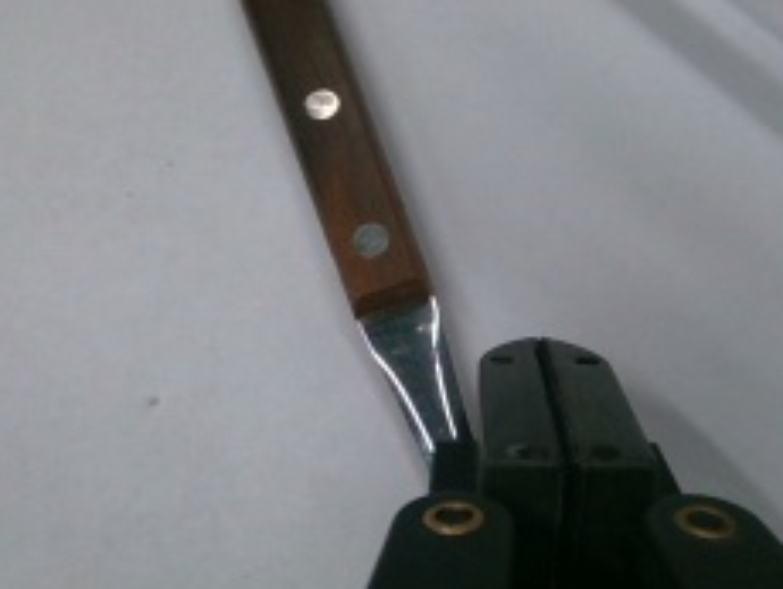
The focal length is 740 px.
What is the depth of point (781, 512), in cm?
10.9
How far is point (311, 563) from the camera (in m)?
0.112
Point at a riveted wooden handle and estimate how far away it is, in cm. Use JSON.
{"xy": [328, 124], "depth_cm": 12.6}
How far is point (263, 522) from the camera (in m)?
0.113
